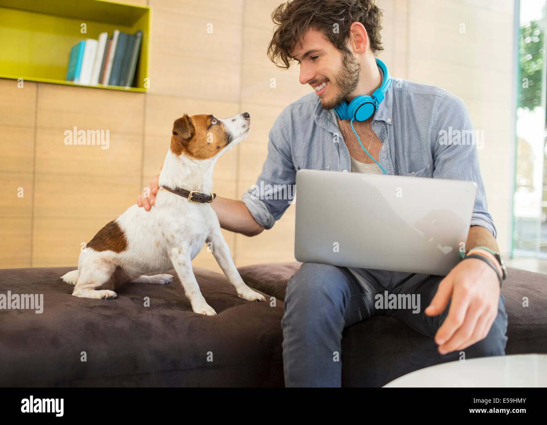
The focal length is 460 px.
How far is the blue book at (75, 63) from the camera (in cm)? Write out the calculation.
Endpoints: (81, 40), (74, 82)
Physical size ≈ 27.5 cm
Apparent size = √((81 − 74)² + (82 − 40)²) = 43 px
Distance = focal length × physical size ÷ apparent size = 460 × 27.5 ÷ 43 = 294.2 cm
